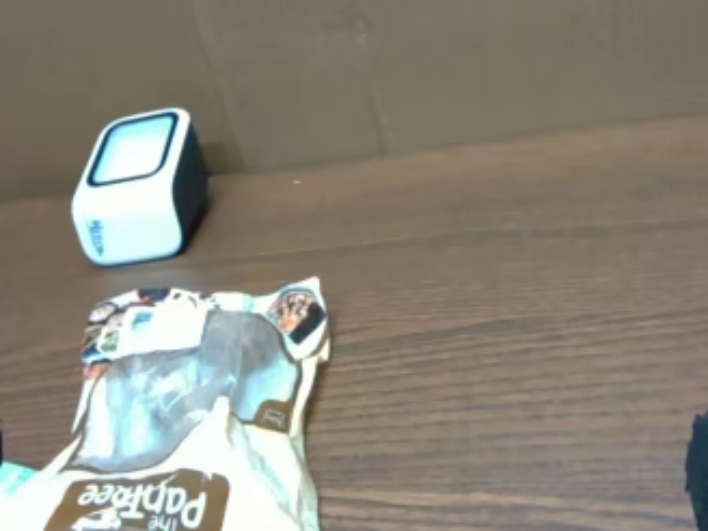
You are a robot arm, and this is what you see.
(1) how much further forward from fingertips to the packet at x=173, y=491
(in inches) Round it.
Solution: 5 in
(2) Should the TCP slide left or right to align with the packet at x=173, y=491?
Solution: Left
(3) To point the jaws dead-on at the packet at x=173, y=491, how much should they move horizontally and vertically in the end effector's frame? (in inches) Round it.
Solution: Left: 3 in, down: 6 in
